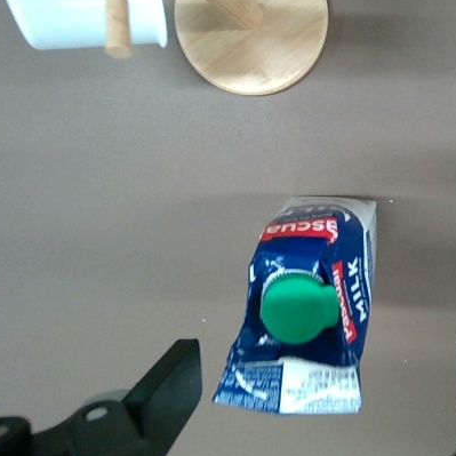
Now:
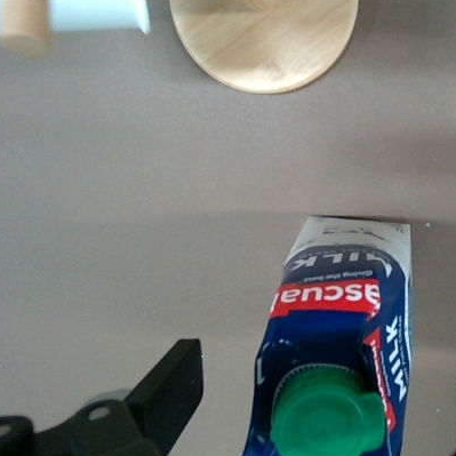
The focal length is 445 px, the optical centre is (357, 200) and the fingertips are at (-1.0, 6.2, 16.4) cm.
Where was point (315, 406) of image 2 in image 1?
[289, 294]
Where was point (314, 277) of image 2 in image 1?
[291, 219]
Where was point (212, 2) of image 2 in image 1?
[209, 22]
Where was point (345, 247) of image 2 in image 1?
[316, 205]
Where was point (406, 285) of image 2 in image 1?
[364, 235]
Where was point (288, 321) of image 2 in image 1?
[271, 243]
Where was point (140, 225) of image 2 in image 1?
[149, 209]
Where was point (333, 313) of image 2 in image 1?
[303, 238]
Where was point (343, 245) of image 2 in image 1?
[315, 204]
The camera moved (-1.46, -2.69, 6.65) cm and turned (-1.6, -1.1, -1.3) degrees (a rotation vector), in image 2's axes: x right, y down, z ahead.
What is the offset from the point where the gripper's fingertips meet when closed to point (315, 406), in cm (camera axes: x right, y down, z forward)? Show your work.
Match in image 1: (289, 294)
Lens distortion: small
Without the rotation = (289, 294) rotated by (1.6, 1.1, 1.3) degrees = (296, 279)
Parallax in y = 279 - 406 = -127 px
Pixels from centre = 279 - 200 = 79 px
Depth = (focal length * move down - pixels from centre * move ahead) / parallax = (445 * (-2.69) - 79 * 6.65) / (-127) = (-1197.05 - 525.35) / (-127) = -1722.4 / (-127) = 13.6 cm
Right of the camera = (x - centre x) * depth / focal length = (315 - 357) * 13.6 / 445 = -1.3 cm
Down from the camera = (y - centre y) * depth / focal length = (406 - 200) * 13.6 / 445 = 6.3 cm
Offset = (right, down, depth) - fingertips = (-1.3, 6.3, 13.6) - (-1.0, 6.2, 16.4) = (-0.3, 0.1, -2.8) cm
Between the fingers? maybe
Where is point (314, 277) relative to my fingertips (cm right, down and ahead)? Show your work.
Match in image 1: (291, 219)
Lens distortion: small
Without the rotation = (291, 219) rotated by (1.6, 1.1, 1.3) degrees = (299, 205)
Parallax in y = 205 - 277 = -72 px
Pixels from centre = 205 - 200 = 5 px
Depth = (focal length * move down - pixels from centre * move ahead) / parallax = (445 * (-2.69) - 5 * 6.65) / (-72) = (-1197.05 - 33.25) / (-72) = -1230.3 / (-72) = 17.1 cm
Right of the camera = (x - centre x) * depth / focal length = (314 - 357) * 17.1 / 445 = -1.7 cm
Down from the camera = (y - centre y) * depth / focal length = (277 - 200) * 17.1 / 445 = 3.0 cm
Offset = (right, down, depth) - fingertips = (-1.7, 3.0, 17.1) - (-1.0, 6.2, 16.4) = (-0.7, -3.2, 0.7) cm
Between the fingers? no
